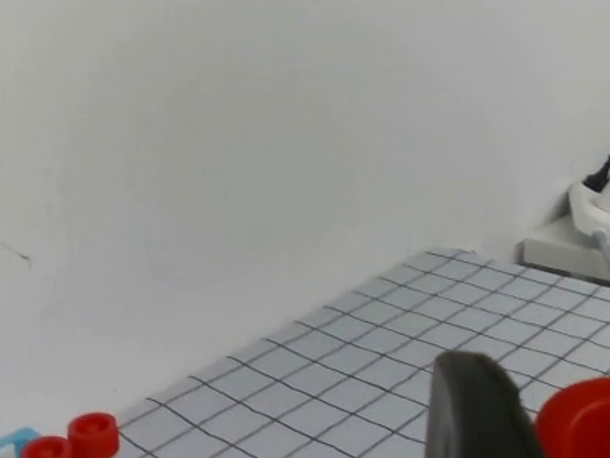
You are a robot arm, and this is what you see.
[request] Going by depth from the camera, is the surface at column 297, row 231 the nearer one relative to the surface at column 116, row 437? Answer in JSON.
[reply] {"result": false}
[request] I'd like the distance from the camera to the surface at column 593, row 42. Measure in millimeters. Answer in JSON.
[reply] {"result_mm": 1239}
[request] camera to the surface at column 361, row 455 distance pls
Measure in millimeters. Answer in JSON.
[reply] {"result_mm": 676}
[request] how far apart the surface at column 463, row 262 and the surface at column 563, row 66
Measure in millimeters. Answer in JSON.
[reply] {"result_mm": 333}
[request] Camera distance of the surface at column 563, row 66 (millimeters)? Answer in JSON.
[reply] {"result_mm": 1189}
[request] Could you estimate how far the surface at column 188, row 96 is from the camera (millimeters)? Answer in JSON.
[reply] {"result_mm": 716}
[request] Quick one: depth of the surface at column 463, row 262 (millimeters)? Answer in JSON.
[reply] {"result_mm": 1015}
